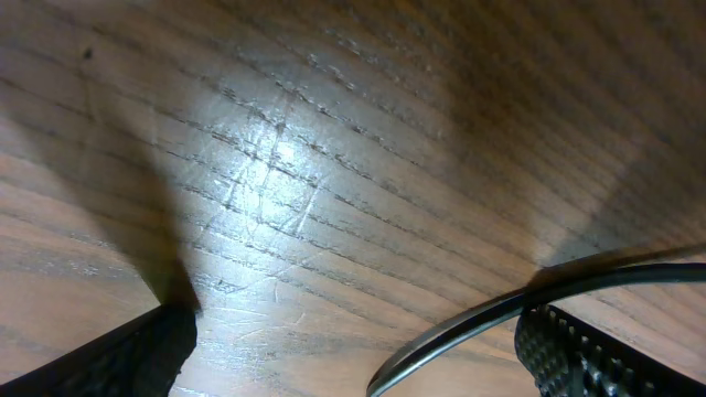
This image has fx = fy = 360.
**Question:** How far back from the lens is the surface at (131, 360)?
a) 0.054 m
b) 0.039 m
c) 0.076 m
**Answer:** c

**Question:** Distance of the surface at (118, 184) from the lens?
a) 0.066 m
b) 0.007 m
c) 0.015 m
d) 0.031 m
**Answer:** a

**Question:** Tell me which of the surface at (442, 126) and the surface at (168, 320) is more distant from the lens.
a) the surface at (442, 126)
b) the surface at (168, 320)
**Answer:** b

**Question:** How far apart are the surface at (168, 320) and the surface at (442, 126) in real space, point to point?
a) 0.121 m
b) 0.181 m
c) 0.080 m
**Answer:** c

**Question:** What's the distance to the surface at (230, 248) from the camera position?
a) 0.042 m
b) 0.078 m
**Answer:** b

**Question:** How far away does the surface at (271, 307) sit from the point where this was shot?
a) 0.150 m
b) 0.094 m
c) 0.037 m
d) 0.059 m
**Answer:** b

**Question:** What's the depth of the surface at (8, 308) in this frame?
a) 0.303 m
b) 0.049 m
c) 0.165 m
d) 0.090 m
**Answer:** d

